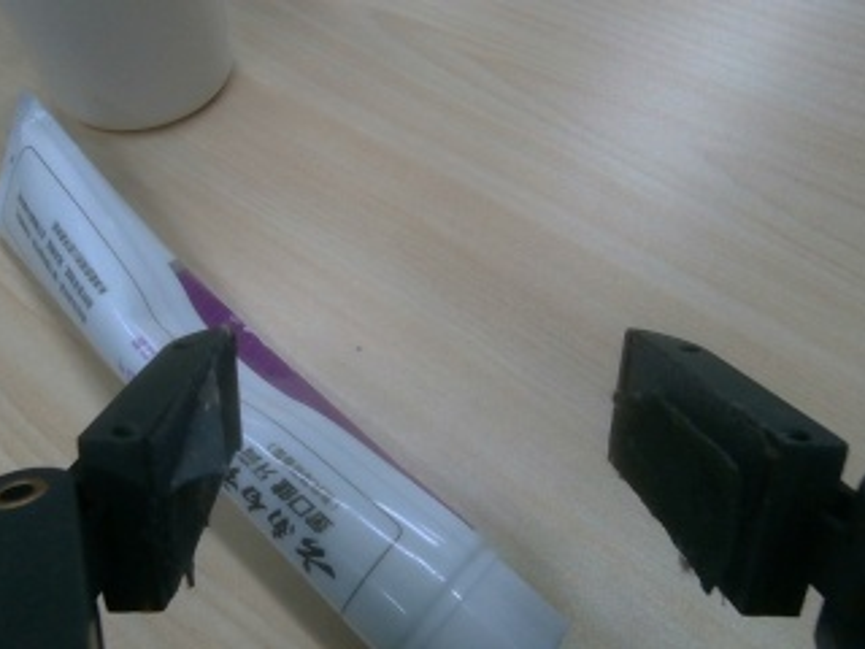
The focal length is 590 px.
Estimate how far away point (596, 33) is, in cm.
24.0
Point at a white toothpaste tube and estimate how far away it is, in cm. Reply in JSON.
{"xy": [423, 588], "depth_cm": 10.2}
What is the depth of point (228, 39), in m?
0.21
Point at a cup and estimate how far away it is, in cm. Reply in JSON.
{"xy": [131, 60], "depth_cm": 18.4}
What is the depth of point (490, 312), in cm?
16.9
